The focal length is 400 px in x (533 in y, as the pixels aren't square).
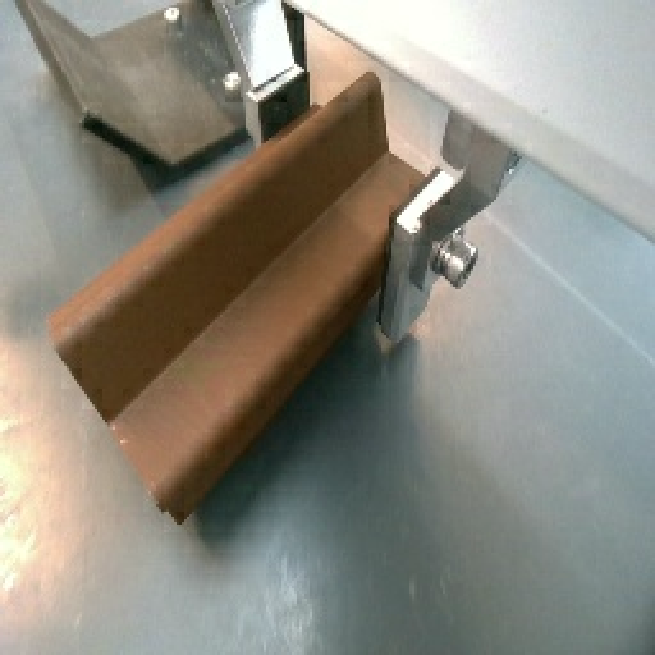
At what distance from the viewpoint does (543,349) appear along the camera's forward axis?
0.14 m

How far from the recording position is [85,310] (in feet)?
0.35

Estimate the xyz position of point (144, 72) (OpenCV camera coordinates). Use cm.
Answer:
(-9.8, -10.6, 22.0)

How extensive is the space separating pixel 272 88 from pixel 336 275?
0.06m

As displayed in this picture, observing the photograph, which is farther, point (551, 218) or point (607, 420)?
point (551, 218)

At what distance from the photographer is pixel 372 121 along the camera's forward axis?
0.15 meters

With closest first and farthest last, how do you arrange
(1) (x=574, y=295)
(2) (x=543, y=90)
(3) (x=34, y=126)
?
(2) (x=543, y=90), (1) (x=574, y=295), (3) (x=34, y=126)

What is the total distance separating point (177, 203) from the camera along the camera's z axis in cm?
18.1

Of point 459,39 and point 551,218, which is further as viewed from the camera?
point 551,218

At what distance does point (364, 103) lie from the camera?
0.15 metres

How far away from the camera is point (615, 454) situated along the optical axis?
0.404ft

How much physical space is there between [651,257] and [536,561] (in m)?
0.11

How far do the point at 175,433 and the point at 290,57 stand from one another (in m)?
0.11

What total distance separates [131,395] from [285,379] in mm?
46

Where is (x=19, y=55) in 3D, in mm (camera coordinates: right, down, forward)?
(-187, -127, 247)

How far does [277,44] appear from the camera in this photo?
5.66 inches

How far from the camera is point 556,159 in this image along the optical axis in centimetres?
6.2

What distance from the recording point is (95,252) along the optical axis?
168 mm

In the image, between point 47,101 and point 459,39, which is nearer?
point 459,39

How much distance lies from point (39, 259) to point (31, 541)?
0.302ft

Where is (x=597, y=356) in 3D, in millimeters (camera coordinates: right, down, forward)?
(98, 8, 139)

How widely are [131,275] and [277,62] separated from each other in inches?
3.13

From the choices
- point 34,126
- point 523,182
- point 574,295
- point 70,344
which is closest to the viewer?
point 70,344
